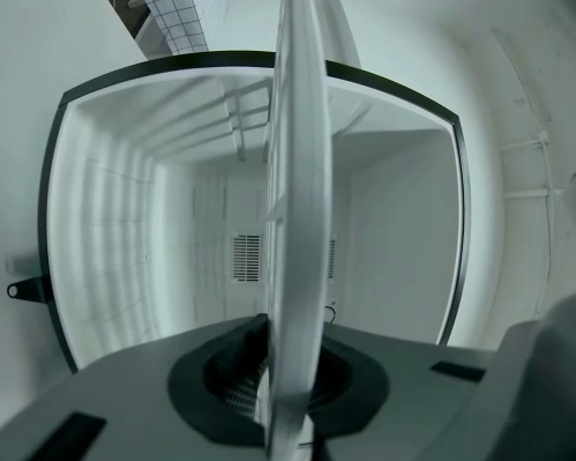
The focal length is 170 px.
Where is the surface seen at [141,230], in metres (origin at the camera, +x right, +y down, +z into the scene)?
(-0.238, 0.001, 0.228)

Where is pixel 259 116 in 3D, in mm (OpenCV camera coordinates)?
(-27, -117, 157)

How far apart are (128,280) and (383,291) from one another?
0.39 meters

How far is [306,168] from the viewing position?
5.2 cm

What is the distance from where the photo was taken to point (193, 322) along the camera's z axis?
11.72 inches

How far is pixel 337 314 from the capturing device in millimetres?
346

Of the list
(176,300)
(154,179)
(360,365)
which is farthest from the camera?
(176,300)

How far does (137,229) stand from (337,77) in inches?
12.72

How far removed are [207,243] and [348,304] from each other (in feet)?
0.99

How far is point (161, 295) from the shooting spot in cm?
27.4

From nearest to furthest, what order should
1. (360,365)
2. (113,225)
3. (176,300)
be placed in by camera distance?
(360,365)
(113,225)
(176,300)

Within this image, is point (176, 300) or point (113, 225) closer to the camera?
point (113, 225)

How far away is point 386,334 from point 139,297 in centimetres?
39.4

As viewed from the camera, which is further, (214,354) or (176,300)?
(176,300)

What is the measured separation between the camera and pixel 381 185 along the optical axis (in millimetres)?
258

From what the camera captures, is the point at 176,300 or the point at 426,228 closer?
the point at 426,228

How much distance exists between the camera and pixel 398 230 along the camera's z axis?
0.750 ft

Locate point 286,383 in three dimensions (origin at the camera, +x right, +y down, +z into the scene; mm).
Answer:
(1, 58, 54)

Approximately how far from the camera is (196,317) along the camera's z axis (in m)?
0.30

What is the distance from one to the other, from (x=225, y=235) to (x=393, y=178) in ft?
0.95

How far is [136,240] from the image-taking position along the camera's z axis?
218mm

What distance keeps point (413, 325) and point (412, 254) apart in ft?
0.30

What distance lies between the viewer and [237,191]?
30.2 cm
